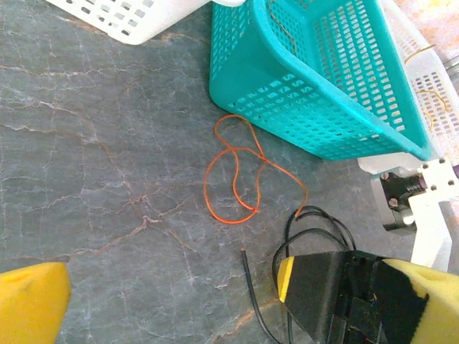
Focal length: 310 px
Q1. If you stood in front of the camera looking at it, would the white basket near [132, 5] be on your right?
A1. yes

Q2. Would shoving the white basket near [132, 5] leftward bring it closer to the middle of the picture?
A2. no

